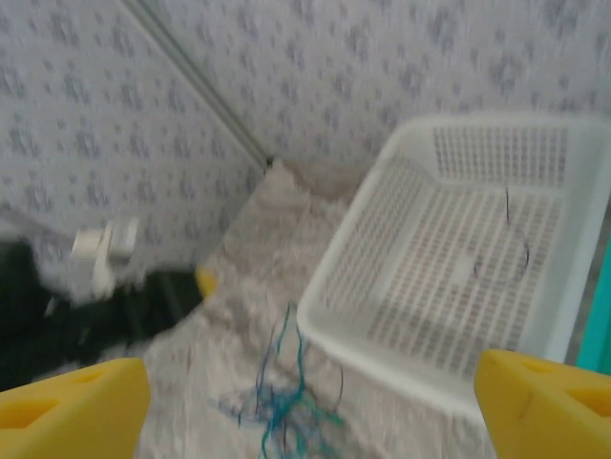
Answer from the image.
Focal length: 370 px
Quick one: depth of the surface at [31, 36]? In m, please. 0.544
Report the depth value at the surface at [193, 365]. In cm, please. 62.0
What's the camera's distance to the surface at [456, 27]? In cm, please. 40.6
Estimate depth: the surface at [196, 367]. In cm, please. 61.5
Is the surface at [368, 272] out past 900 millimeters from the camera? no
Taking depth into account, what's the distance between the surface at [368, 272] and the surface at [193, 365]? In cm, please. 33.9
